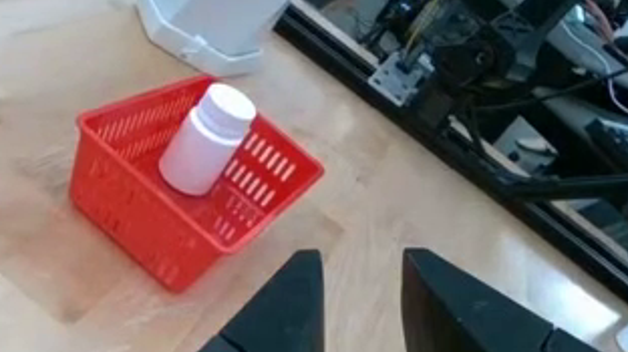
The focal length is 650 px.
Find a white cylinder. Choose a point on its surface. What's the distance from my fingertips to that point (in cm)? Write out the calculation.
Where the fingertips would meet: at (357, 269), depth ≈ 11.0 cm
White cylinder: at (208, 137), depth ≈ 41.7 cm
Forward = object depth − fingertip depth = 41.7 − 11.0 = 30.7 cm
Right of the fingertips ≈ -6.7 cm
Down from the fingertips ≈ -3.0 cm
Total distance = √(forward² + right² + down²) = √(30.7² + (-6.7)² + (-3.0)²) = 31.6 cm
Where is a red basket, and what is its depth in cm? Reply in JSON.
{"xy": [174, 228], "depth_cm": 35.2}
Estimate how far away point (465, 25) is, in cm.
82.6
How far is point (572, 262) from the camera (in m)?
0.780
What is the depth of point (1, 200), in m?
0.354
